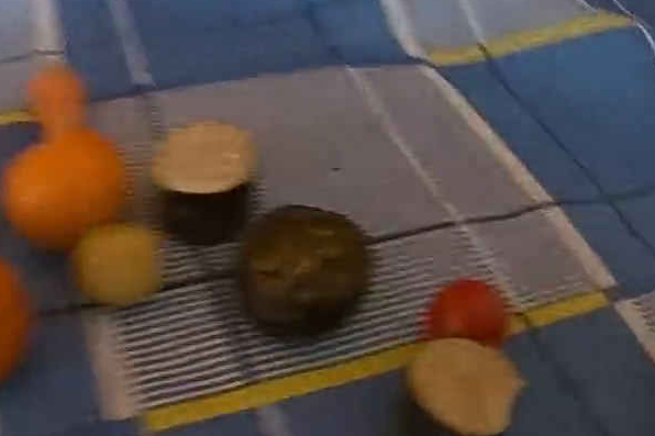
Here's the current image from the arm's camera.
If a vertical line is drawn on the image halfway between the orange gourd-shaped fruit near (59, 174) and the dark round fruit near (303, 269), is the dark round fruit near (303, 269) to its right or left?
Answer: Right.
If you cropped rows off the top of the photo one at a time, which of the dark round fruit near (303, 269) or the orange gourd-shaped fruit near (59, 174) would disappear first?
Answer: The orange gourd-shaped fruit.
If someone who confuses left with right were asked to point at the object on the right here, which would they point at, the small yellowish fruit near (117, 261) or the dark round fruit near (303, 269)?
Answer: The small yellowish fruit.
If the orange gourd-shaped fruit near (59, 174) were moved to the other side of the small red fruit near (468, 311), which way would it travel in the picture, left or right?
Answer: Right.
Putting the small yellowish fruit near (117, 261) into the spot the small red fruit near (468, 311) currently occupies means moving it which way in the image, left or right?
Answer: Right.
